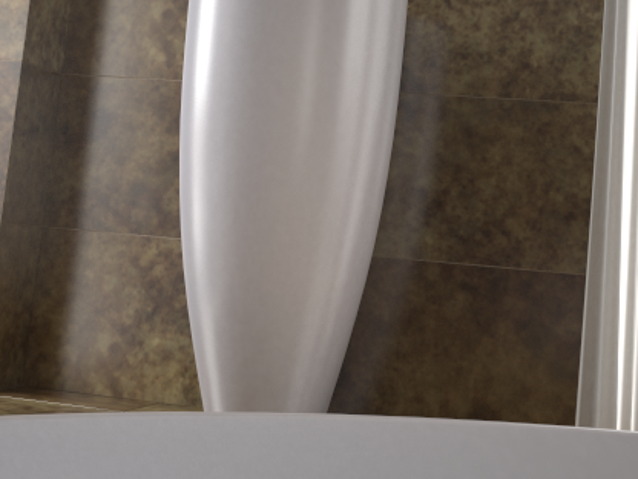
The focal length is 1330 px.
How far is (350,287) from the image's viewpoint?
266 cm

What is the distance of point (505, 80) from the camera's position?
9.37 ft

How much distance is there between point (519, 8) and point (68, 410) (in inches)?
49.6

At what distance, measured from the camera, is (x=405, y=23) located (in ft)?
8.99

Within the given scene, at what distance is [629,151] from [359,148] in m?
0.59

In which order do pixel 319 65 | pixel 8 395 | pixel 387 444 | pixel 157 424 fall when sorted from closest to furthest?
pixel 157 424 → pixel 387 444 → pixel 319 65 → pixel 8 395

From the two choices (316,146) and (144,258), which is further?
(144,258)

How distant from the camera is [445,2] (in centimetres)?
290

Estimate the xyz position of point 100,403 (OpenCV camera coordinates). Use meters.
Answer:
(-0.47, 0.34, 2.95)

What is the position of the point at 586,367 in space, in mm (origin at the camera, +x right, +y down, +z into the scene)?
(536, 248, 2746)

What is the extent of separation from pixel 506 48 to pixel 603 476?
5.27 ft

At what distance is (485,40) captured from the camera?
2869 millimetres

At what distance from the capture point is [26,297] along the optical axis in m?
3.10

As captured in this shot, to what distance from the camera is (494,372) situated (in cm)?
285

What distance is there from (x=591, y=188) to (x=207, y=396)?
893mm

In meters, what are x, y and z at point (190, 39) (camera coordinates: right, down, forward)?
(-0.26, -0.40, 2.66)

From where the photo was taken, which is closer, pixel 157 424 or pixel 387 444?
pixel 157 424

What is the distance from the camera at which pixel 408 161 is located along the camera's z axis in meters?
2.91

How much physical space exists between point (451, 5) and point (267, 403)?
94 centimetres

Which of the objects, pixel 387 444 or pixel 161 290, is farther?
pixel 161 290

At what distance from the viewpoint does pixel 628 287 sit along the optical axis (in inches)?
108

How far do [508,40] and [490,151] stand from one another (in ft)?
0.80

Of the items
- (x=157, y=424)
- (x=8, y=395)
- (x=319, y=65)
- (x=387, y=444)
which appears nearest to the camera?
(x=157, y=424)
